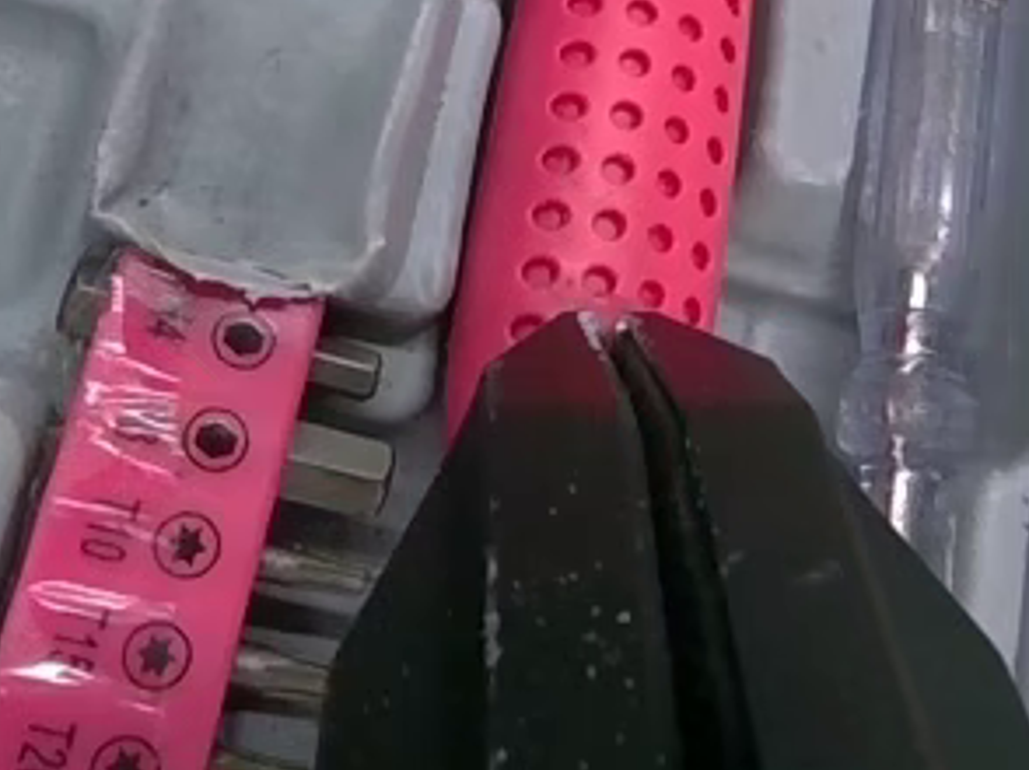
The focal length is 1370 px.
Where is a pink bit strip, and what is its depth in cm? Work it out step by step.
Position in the image: (120, 635)
Edges: (15, 588), (235, 645)
Apparent span = √((235 − 15)² + (645 − 588)²) = 227 px
Actual span ≈ 1.6 cm
Depth = focal length × actual span ÷ apparent span = 1370 × 1.6 ÷ 227 = 9.7 cm
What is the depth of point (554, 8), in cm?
11.7
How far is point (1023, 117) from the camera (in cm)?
12.7
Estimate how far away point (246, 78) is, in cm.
10.9
